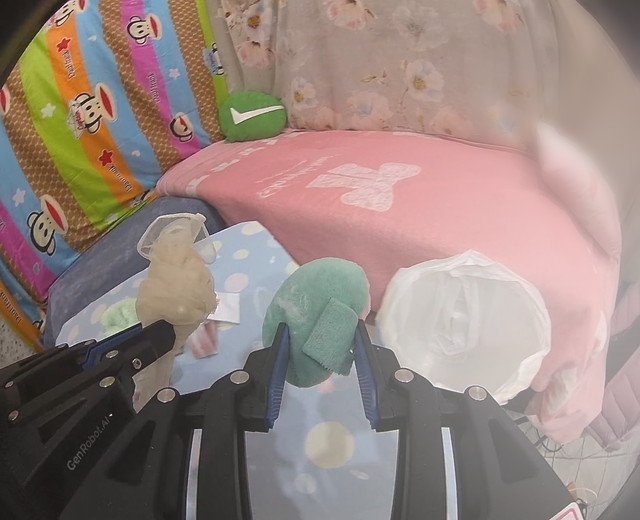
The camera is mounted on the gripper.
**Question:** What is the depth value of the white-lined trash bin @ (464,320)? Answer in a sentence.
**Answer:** The distance from the camera to the white-lined trash bin @ (464,320) comes out to 402 mm.

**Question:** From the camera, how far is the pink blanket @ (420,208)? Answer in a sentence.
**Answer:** The estimated depth of the pink blanket @ (420,208) from the camera is 445 mm.

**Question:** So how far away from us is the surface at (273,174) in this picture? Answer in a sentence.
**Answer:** Seen from the camera, the surface at (273,174) lies at a depth of 670 mm.

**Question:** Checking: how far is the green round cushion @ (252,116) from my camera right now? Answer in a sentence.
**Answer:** The depth of the green round cushion @ (252,116) is 1047 mm.

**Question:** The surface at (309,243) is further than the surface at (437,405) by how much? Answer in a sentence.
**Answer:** Relative to the camera, the surface at (309,243) is deeper than the surface at (437,405) by 485 mm.

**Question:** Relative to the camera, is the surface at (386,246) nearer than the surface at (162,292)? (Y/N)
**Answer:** N

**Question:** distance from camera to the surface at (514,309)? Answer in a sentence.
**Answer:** The distance between the lens and the surface at (514,309) is 308 mm.

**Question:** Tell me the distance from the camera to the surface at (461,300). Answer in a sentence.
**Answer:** The distance from the camera to the surface at (461,300) is 385 mm.

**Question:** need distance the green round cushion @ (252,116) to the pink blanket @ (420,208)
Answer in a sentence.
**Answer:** As the crow flies, the green round cushion @ (252,116) to the pink blanket @ (420,208) is 1038 mm.

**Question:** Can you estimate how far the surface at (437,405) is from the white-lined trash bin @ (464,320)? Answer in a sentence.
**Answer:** As the crow flies, the white-lined trash bin @ (464,320) to the surface at (437,405) is 416 mm.

